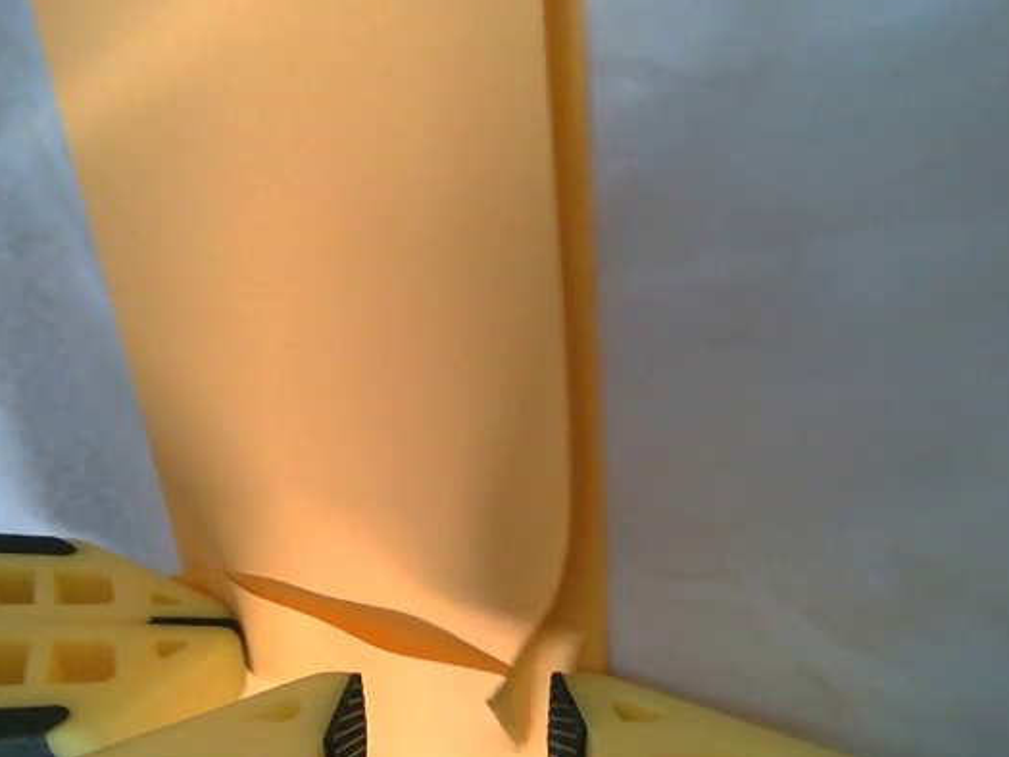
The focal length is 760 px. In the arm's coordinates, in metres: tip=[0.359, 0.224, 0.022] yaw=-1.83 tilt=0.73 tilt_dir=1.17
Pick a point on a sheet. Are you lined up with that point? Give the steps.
Sheet: pixel (360, 337)
Where the gripper would land if lowered vertically: (512, 665)
Gap right in the image: about -0.026 m
Gap up in the image: about 0.041 m
Image right, in the arm's axes = (cos(yaw), sin(yaw)) = (cos(-1.83), sin(-1.83)) = (-0.256, -0.967)
Image up, in the arm's axes = (-sin(yaw), cos(yaw)) = (0.967, -0.256)
Move = gap right * image right + gap up * image up = -0.026 * (-0.256, -0.967) + 0.041 * (0.967, -0.256) = (0.046, 0.015) m
Target = tip + move = (0.359, 0.224) + (0.046, 0.015) = (0.405, 0.239) m
Distance to move = sqrt(0.046^2 + 0.015^2) = 0.048 m
Lined up (within 0.02 m)? 0.048 >= 0.02, so no
